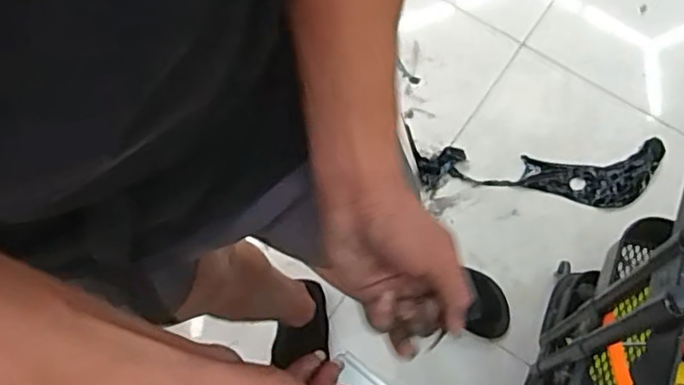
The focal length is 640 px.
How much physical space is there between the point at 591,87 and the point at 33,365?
1.25m

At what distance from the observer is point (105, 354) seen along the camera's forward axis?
0.32m

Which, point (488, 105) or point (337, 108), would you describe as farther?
point (488, 105)

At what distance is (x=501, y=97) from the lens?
4.471ft

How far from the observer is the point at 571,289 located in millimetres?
1059

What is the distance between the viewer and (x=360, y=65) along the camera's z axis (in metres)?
0.38

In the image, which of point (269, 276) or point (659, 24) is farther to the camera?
point (659, 24)

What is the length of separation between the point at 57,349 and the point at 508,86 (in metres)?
1.21

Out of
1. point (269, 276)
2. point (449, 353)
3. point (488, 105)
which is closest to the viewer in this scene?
point (269, 276)

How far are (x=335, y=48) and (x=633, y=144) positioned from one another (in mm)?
1113

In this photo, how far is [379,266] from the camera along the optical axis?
0.42 metres

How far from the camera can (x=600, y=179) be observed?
1287mm

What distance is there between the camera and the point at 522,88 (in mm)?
1353

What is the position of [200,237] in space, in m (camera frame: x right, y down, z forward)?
(-0.102, 0.034, 0.487)

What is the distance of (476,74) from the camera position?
1.39 metres

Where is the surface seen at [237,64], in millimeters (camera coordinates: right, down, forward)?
(-51, -64, 336)

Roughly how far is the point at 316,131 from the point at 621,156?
3.496 feet

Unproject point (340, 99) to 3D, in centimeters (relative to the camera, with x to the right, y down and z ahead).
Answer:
(0.0, -5.6, 38.9)

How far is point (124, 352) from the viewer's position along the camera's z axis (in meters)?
0.32

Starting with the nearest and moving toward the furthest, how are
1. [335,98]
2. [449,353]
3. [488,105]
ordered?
[335,98] → [449,353] → [488,105]

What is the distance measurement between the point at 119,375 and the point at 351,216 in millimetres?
164

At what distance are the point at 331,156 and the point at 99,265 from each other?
15.5 centimetres

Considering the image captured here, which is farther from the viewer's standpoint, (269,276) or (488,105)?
(488,105)
